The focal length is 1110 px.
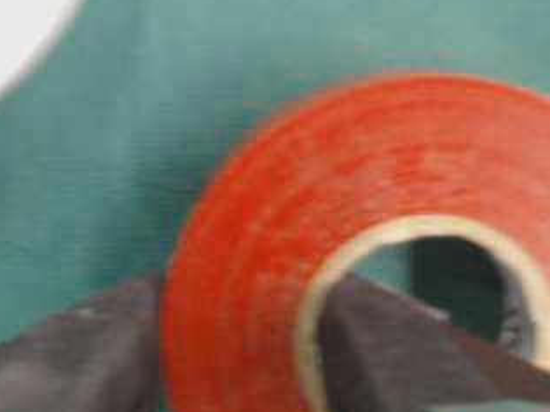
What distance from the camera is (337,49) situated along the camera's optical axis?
170mm

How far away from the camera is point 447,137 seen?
0.447 feet

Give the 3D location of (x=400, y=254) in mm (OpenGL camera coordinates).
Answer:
(20, -7, -174)

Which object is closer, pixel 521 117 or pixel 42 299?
pixel 521 117

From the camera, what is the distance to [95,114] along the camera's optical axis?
0.551 ft

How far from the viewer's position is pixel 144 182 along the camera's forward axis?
170 mm

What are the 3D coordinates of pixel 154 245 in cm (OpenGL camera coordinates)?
(-1.9, -0.6, -17.1)

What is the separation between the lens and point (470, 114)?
5.35 inches

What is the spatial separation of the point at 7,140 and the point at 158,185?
0.078ft

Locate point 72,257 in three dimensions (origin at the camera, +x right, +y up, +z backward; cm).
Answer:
(-3.1, -0.8, -17.1)

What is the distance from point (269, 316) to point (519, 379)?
0.151ft

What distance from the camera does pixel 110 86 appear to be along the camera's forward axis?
0.168 metres

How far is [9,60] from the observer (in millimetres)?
149

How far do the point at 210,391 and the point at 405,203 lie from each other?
0.034 metres

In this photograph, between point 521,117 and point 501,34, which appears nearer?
point 521,117

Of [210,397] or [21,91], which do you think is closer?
[210,397]

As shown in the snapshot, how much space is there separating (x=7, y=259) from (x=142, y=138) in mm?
28

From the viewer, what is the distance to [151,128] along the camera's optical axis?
0.555ft

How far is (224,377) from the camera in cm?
14.0

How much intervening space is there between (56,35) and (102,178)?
22mm

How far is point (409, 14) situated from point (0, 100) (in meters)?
0.063
